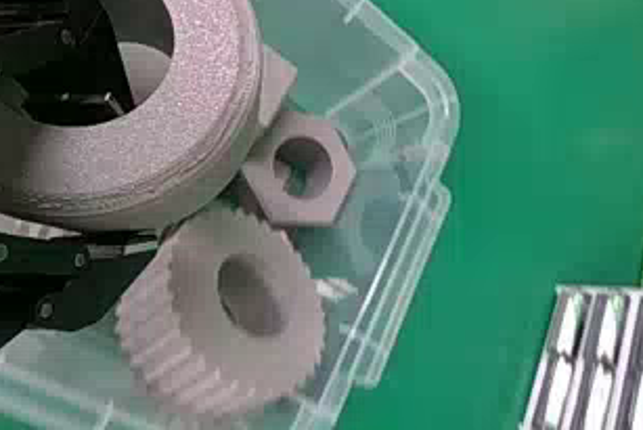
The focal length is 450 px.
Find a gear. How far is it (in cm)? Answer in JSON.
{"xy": [220, 313], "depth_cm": 22.4}
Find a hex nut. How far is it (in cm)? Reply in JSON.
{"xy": [304, 145], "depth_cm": 36.8}
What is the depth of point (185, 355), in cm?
20.7
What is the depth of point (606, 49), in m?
0.68
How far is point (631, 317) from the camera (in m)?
0.44
